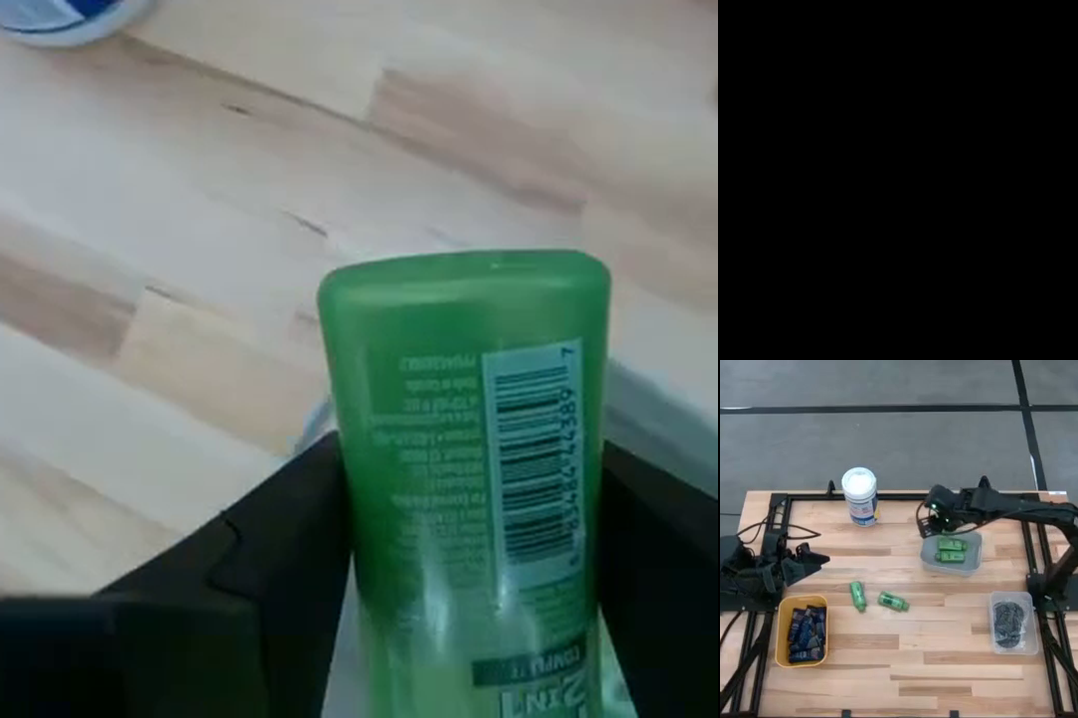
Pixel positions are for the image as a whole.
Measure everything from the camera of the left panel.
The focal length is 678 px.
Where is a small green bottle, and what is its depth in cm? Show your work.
Pixel: (465, 459)
Edge pixels: (349, 482), (598, 482)
Apparent size = 598 − 349 = 249 px
Real size ≈ 3.2 cm
Distance from the camera = focal length × real size / apparent size = 678 × 3.2 / 249 = 8.7 cm
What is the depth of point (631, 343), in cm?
23.9
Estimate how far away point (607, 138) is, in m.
0.246
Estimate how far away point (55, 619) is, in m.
0.036
